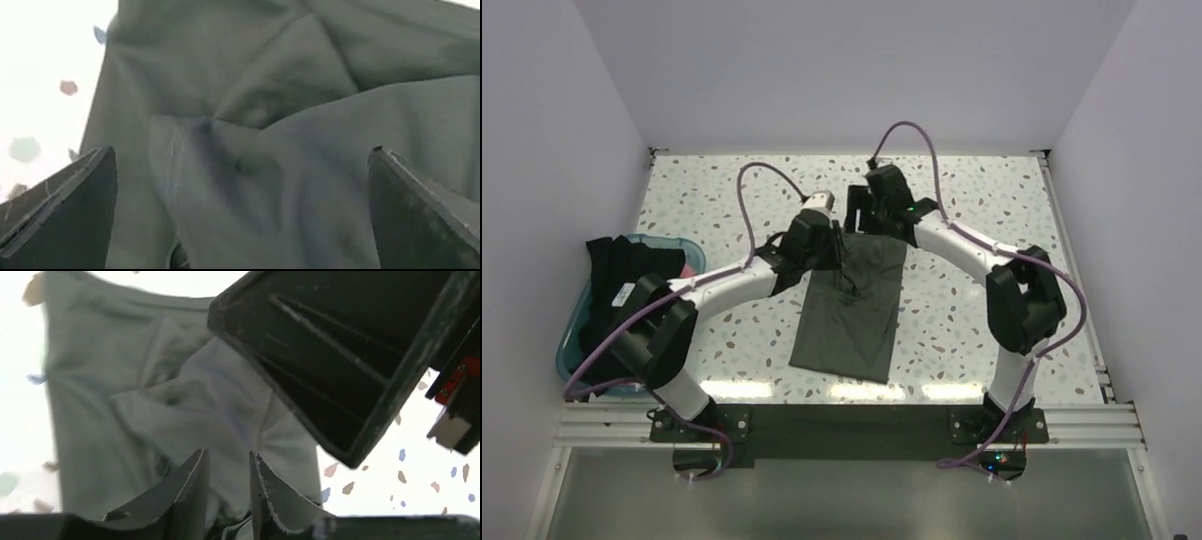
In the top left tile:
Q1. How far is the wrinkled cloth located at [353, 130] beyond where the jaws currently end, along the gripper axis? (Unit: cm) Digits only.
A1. 5.3

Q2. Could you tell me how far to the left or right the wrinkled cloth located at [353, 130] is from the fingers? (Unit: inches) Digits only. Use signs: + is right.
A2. +1.7

